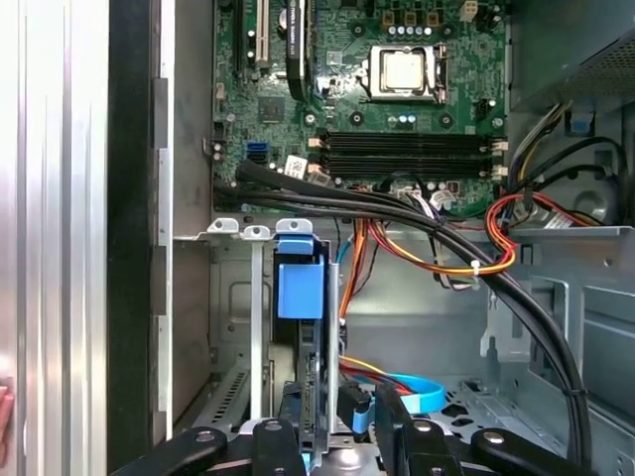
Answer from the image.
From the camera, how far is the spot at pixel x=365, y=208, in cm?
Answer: Around 26 cm
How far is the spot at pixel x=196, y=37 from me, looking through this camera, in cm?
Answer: Around 28 cm
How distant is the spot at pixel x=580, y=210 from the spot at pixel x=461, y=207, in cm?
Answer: Around 11 cm
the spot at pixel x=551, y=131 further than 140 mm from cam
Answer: Yes
